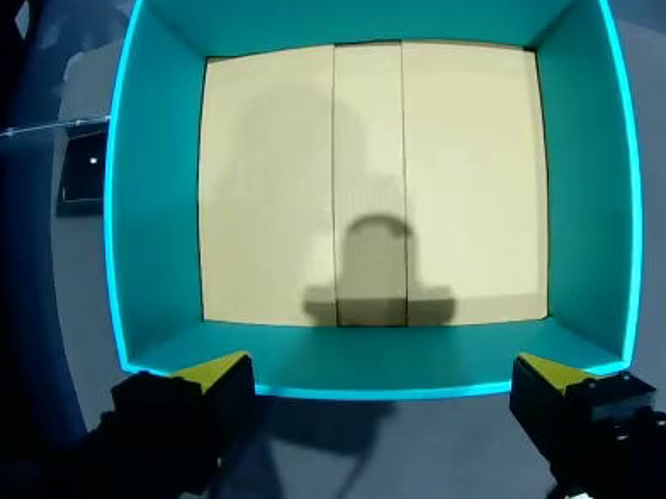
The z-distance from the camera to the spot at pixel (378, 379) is 22 cm.
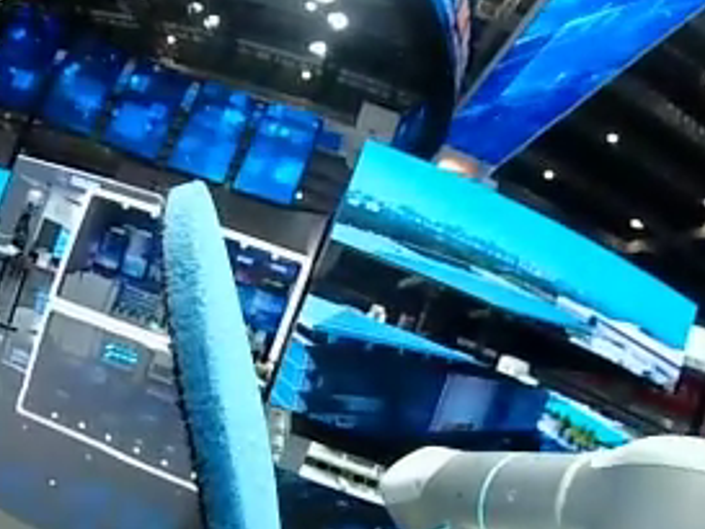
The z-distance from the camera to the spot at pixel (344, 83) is 684 cm.
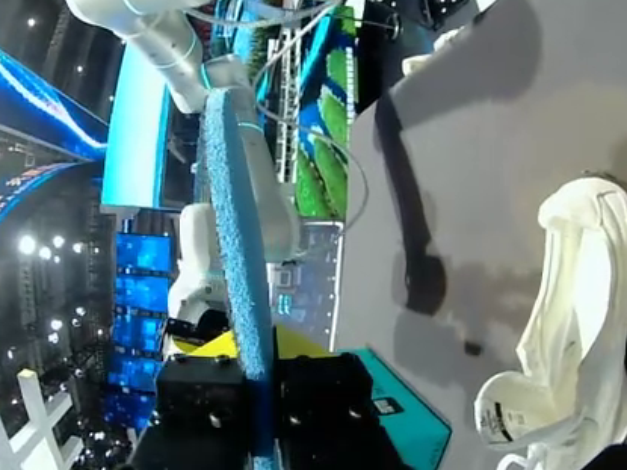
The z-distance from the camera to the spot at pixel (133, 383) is 567 cm.
